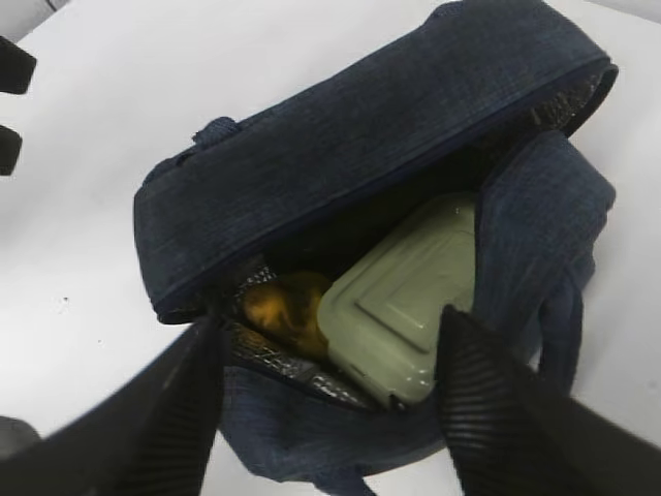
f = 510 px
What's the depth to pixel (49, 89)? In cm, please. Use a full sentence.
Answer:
Pixel (49, 89) is at a depth of 64.6 cm.
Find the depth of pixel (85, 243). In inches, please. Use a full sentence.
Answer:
The range from the camera to pixel (85, 243) is 19.3 in.
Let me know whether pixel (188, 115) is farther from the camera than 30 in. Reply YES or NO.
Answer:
NO
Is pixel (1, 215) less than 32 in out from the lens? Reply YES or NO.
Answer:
YES
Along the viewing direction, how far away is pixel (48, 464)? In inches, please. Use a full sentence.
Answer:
Looking through the camera, pixel (48, 464) is about 2.5 in away.
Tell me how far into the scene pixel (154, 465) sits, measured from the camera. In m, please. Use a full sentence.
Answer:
The camera is separated from pixel (154, 465) by 0.076 m.
